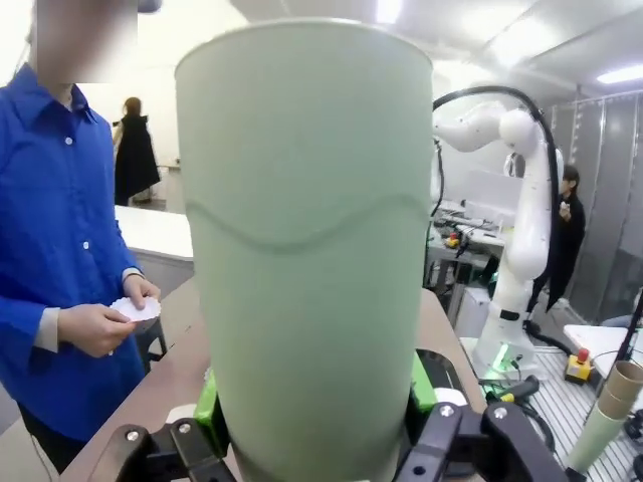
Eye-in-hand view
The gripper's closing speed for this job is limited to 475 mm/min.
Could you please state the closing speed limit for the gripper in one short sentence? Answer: The gripper's closing speed limit is 475 mm/min.
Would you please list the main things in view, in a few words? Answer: Pale green cup, gripper, people, white robot arm, table
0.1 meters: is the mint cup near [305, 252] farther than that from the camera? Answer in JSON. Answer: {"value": false}
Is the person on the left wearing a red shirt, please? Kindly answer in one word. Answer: No
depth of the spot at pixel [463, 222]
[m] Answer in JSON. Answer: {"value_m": 2.708}
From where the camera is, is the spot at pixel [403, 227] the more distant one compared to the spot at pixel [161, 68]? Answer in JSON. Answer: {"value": false}
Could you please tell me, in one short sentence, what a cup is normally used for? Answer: A cup is normally used for holding drinks.
